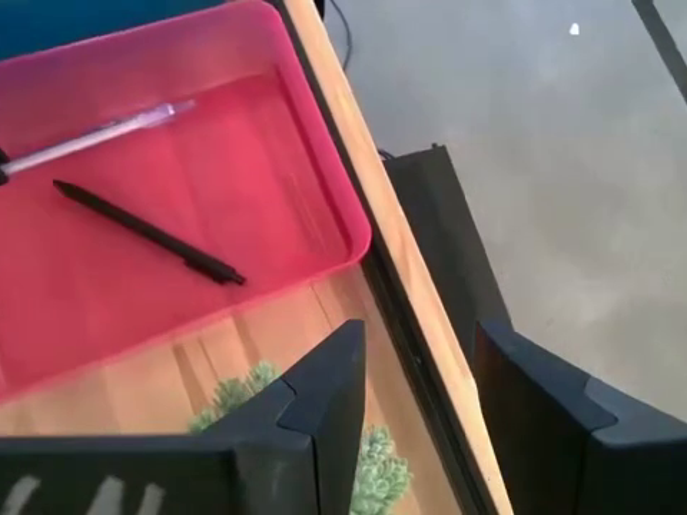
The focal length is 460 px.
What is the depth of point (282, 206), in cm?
34.3
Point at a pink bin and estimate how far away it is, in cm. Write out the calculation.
Location: (50, 292)
Edge pixels: (41, 53), (148, 340)
Apparent size = sqrt((148 - 41)^2 + (340 - 53)^2) = 306 px
Actual size ≈ 19.2 cm
Distance = focal length * actual size / apparent size = 460 * 19.2 / 306 = 28.9 cm
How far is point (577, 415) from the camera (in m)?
0.063
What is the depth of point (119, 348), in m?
0.308
